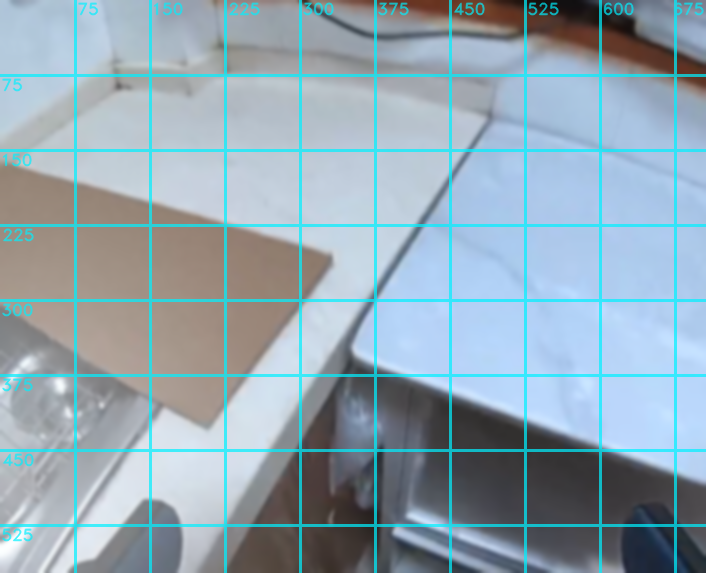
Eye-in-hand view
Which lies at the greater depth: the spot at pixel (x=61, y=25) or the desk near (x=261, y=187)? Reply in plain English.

I think the spot at pixel (x=61, y=25).

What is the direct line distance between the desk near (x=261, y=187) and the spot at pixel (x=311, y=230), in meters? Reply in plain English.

It's about 0.092m.

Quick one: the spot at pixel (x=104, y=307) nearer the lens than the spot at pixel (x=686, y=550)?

No.

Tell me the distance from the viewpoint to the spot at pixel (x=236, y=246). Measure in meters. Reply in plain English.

Somewhere near 0.450m.

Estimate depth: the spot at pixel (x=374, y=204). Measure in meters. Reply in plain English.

Close to 0.500m.

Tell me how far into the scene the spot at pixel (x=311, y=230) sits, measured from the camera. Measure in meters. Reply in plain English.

The camera is 0.472m from the spot at pixel (x=311, y=230).

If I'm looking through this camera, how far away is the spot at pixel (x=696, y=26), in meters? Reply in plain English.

Roughly 0.405m from the viewpoint.

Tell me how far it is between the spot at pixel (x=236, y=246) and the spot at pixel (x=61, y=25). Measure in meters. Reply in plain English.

Approximately 0.521m.

